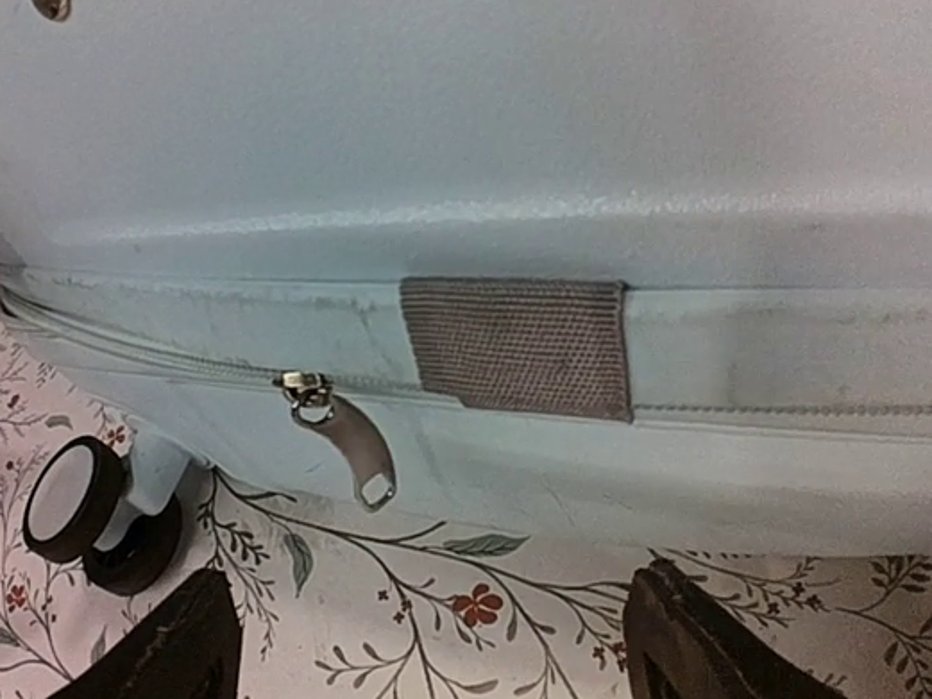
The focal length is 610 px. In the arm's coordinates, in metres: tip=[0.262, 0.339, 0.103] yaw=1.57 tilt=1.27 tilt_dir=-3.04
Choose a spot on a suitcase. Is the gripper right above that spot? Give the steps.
Suitcase: at (533, 197)
Where the gripper would land: (537, 679)
Error right in the picture ≈ 0.032 m
Error up in the picture ≈ 0.026 m
Picture right, in the arm's axes = (cos(yaw), sin(yaw)) = (cos(1.57), sin(1.57)) = (0.001, 1.000)
Picture up, in the arm's axes = (-sin(yaw), cos(yaw)) = (-1.000, 0.001)
Move = error right × picture right + error up × picture up = 0.032 × (0.001, 1.000) + 0.026 × (-1.000, 0.001) = (-0.026, 0.032) m
New position = tip + move = (0.262, 0.339) + (-0.026, 0.032) = (0.236, 0.371) m
Length of the move = √((-0.026)² + 0.032²) = 0.041 m
Lined up (within 0.02 m)? 0.041 ≥ 0.02, so no
